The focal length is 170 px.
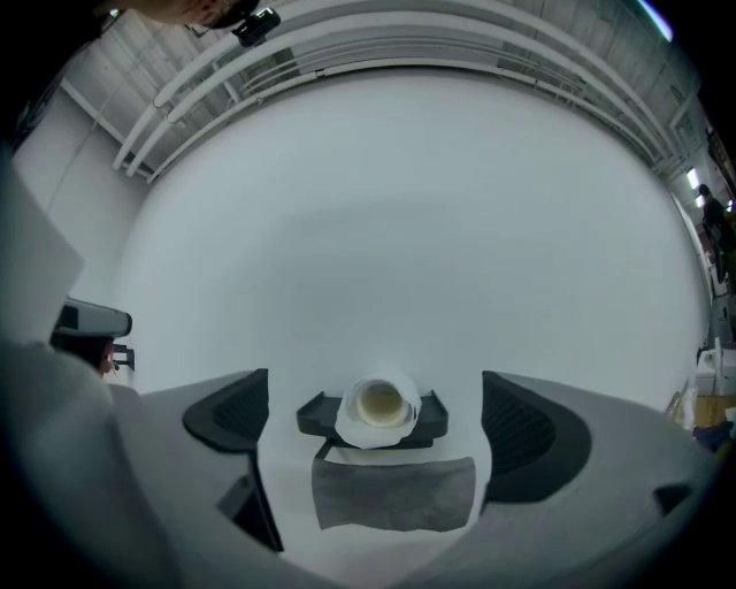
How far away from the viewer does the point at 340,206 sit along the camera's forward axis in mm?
334

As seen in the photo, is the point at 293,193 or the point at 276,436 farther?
the point at 293,193

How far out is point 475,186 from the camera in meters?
0.308

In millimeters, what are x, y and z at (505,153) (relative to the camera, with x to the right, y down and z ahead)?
(378, -379, 331)

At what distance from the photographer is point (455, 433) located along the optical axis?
0.195m

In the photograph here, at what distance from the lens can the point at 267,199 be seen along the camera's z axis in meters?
0.382

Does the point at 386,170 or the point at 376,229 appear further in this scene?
the point at 386,170

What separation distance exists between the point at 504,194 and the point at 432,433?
0.448 m

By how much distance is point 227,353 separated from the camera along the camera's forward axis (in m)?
0.281

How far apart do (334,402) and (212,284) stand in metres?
0.393

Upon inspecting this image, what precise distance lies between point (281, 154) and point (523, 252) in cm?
70.8

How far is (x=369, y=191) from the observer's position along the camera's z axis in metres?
0.336

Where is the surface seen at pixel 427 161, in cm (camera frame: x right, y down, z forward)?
(13.6, -30.3, 34.4)

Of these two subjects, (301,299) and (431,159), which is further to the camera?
(431,159)

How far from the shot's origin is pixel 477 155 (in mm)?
335

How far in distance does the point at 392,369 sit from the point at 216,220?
620 millimetres

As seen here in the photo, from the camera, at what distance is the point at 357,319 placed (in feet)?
0.872

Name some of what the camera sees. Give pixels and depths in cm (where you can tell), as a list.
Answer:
- holder (435, 418): 14.5 cm
- roll (381, 406)
